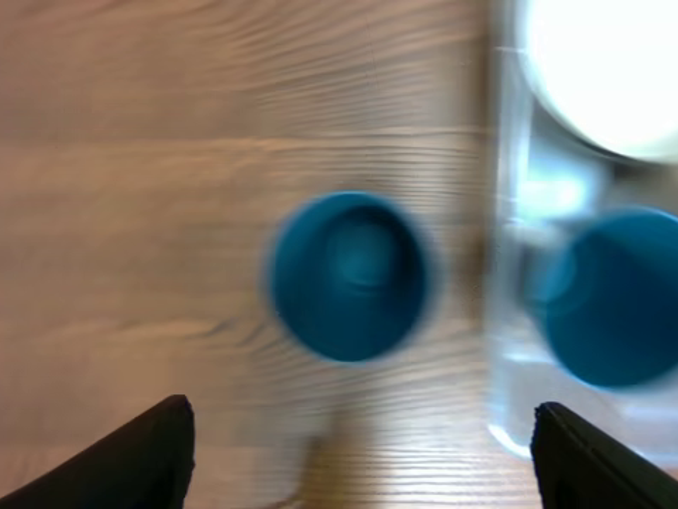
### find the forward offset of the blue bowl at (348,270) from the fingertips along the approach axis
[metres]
~0.278 meters

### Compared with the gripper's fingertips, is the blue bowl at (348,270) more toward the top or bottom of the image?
top

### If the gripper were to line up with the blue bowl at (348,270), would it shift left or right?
left

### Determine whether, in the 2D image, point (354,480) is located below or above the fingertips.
below

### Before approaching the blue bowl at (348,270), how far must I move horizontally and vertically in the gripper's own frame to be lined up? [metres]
left 0.017 meters; down 0.113 meters

